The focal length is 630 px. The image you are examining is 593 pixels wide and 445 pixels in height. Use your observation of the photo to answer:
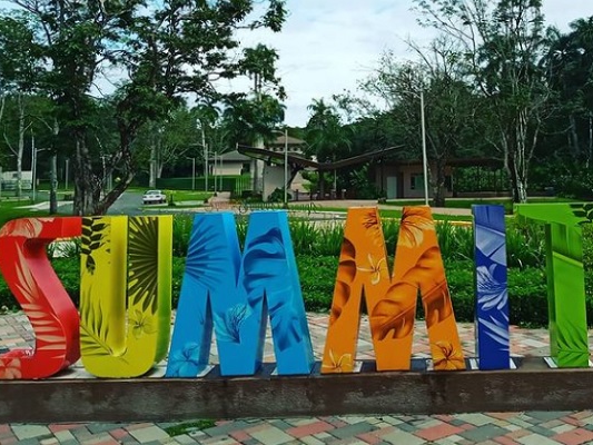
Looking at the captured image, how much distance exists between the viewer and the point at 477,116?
34409 millimetres

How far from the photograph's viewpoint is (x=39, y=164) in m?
74.6

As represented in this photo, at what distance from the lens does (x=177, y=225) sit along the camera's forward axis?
39.4ft

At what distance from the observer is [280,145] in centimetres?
6230

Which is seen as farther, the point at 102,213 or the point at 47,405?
the point at 102,213

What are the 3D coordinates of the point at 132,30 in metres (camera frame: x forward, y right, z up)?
(21.57, -5.60, 6.58)

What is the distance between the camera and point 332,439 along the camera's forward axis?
3615 millimetres

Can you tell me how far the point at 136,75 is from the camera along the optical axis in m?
21.6

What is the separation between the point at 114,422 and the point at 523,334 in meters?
4.29

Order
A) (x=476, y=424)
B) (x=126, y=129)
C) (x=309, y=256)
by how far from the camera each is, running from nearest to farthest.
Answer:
(x=476, y=424) < (x=309, y=256) < (x=126, y=129)

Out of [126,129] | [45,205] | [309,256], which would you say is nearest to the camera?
[309,256]

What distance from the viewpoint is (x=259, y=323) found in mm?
4127

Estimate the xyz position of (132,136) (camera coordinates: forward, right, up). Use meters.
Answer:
(23.06, -5.99, 3.16)

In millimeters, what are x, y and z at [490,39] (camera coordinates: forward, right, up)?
(30732, 9578, 9054)

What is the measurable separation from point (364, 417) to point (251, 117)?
1975cm

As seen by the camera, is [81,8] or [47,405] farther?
[81,8]

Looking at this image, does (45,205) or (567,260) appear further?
(45,205)

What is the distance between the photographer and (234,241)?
4.28m

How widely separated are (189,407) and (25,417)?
42.0 inches

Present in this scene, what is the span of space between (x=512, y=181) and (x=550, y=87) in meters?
6.43

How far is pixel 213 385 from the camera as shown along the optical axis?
406cm

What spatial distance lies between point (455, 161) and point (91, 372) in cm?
3889

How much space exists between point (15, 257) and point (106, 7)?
19638 mm
